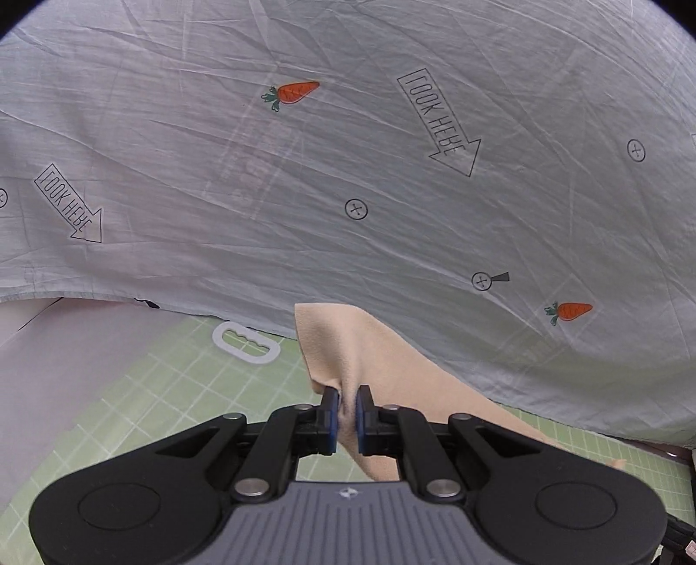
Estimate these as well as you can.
Where in the image can you see a green grid mat? Answer: (144, 404)
What is the distance between the camera and point (114, 346)? No need to be exact. Don't use digits. Answer: Thirty-five centimetres.
Tell me how far into the scene point (157, 171) sits, measured from the camera. No need to be exact. Don't use digits. Answer: Thirty-four centimetres.
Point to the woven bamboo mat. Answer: No woven bamboo mat in this image.
